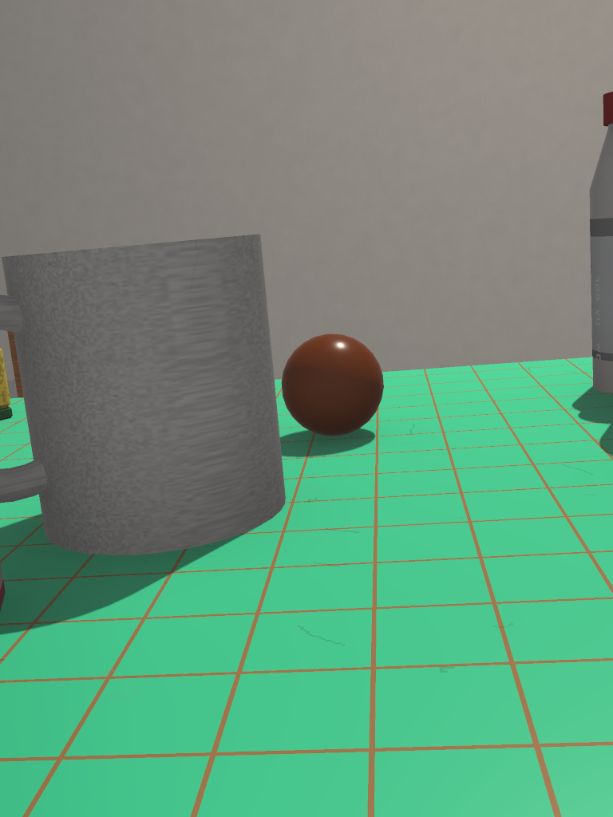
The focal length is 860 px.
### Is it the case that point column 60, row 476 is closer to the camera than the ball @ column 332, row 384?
yes

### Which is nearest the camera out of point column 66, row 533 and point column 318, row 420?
point column 66, row 533

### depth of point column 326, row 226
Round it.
3.53 metres

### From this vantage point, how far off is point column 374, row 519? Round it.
0.26 metres

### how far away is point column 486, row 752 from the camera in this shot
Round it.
0.14 metres

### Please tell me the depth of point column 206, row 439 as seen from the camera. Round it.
0.24 metres

